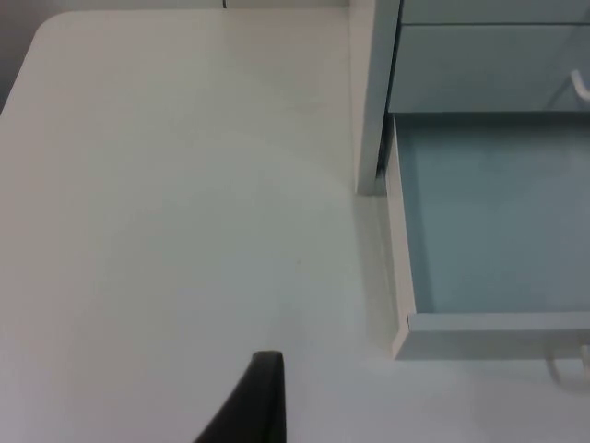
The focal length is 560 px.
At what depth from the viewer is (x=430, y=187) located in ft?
1.606

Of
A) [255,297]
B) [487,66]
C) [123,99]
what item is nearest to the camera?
[487,66]

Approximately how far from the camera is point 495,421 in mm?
387

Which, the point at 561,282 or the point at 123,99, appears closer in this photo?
the point at 561,282

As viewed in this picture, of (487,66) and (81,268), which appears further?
(81,268)

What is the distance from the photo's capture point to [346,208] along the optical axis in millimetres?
496

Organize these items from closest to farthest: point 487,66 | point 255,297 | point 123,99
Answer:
point 487,66 → point 255,297 → point 123,99

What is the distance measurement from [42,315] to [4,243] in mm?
86

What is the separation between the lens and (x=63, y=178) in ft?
1.720

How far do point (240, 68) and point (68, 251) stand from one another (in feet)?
0.866

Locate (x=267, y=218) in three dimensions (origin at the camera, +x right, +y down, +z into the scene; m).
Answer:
(-0.027, -0.012, 0.492)

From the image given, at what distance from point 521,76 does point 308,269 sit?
0.693ft

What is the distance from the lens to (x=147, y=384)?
0.410 metres

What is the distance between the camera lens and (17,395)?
408 millimetres

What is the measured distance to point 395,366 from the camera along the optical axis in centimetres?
41.2

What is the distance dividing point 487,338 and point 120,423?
25.5 centimetres

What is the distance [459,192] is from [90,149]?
1.133 ft

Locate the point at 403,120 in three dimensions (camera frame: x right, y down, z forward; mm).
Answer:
(95, -101, 515)

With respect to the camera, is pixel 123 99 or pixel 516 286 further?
pixel 123 99

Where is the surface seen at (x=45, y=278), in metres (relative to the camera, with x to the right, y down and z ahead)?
(-0.206, 0.038, 0.464)

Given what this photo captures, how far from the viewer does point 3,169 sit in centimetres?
53.4

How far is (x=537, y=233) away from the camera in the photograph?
468 millimetres

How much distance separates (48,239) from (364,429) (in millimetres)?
304
